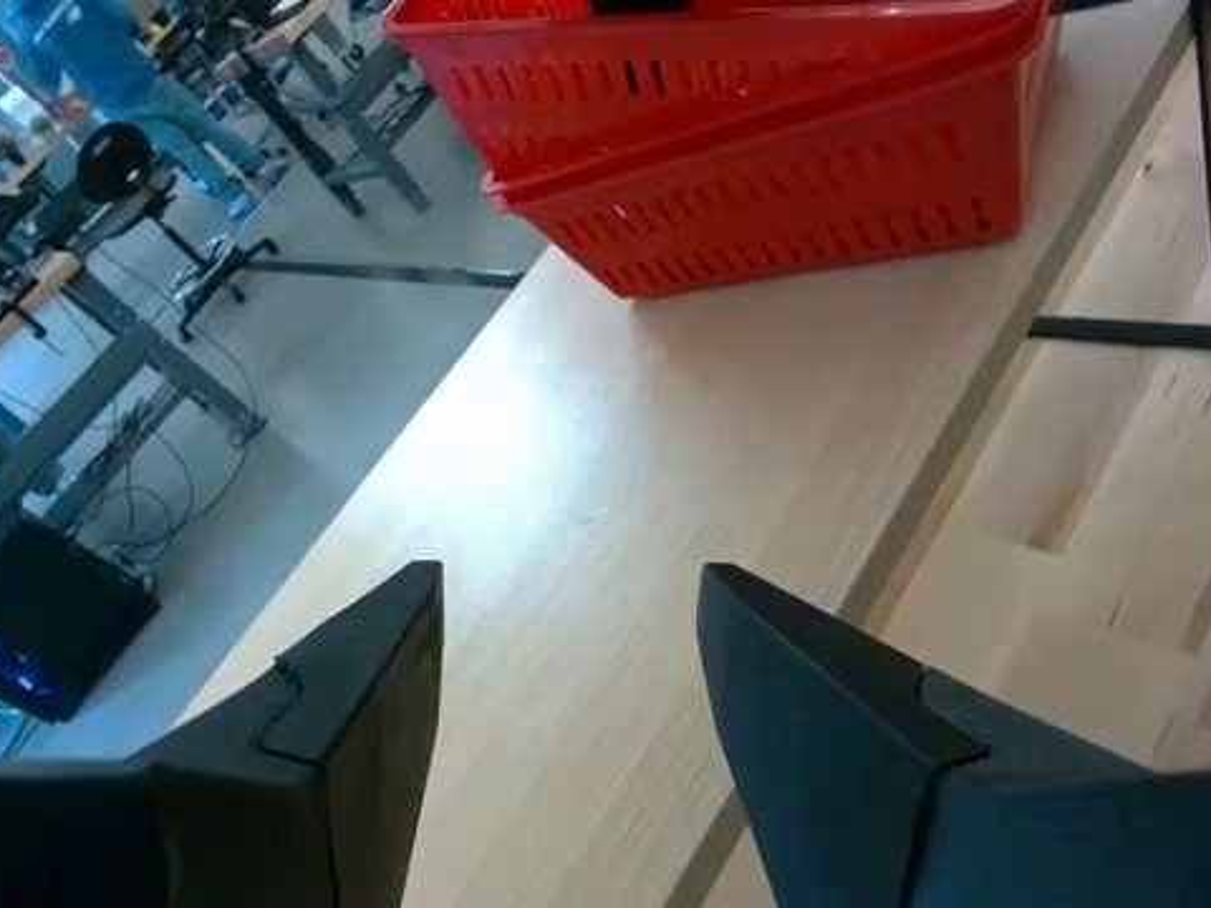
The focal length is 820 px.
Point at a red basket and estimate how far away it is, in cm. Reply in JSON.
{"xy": [864, 175], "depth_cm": 20.7}
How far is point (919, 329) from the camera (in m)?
0.21
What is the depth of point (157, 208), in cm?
345.1
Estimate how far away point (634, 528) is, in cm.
22.5
